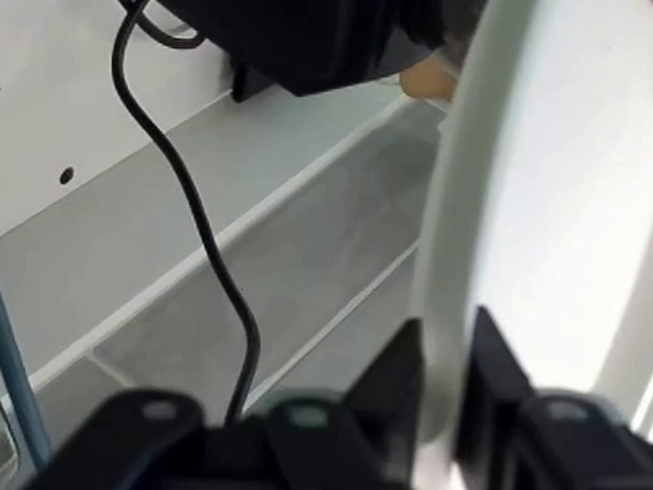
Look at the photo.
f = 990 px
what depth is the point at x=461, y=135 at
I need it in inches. 5.6 in.
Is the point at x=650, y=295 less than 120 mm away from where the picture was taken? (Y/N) N.
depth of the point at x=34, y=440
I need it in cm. 36.4 cm.
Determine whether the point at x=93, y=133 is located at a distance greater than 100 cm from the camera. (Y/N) N.
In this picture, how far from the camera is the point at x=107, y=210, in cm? 70.0 cm.
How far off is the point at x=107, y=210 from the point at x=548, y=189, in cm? 53.9 cm.
